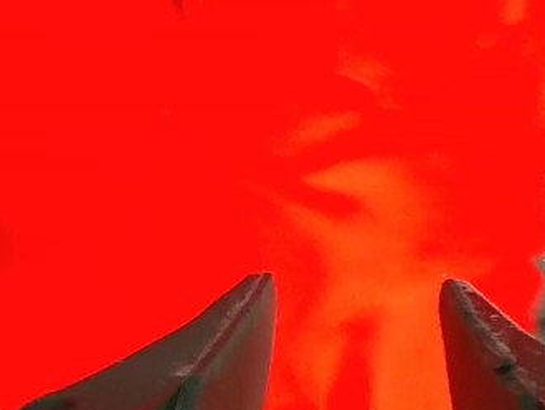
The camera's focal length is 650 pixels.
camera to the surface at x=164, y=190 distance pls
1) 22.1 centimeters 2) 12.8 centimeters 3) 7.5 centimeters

1

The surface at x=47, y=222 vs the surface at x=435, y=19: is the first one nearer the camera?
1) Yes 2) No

1

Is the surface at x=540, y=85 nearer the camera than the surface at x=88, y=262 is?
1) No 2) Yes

1

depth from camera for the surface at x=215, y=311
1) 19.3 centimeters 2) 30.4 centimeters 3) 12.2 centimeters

3

